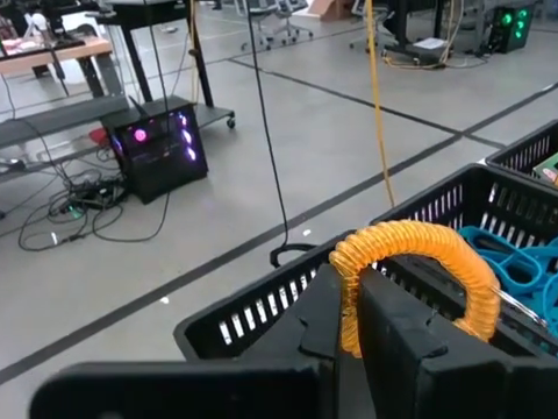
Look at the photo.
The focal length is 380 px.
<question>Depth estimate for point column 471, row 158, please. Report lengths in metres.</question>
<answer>2.268</answer>
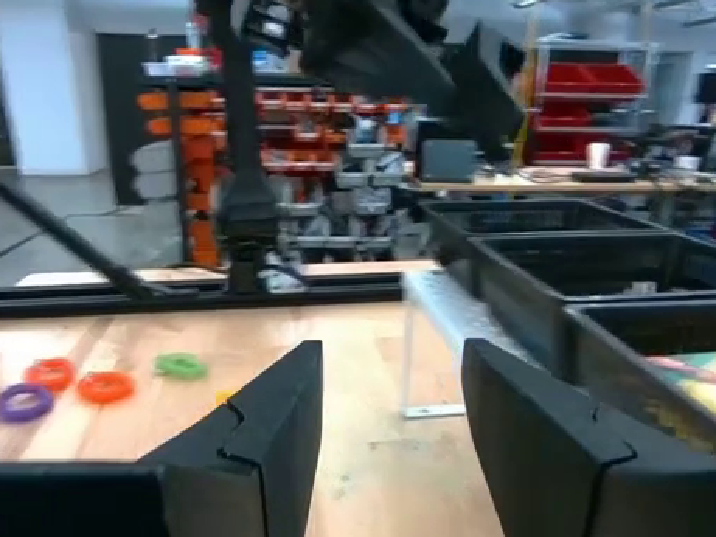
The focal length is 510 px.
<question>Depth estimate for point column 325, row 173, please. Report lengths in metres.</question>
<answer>2.266</answer>
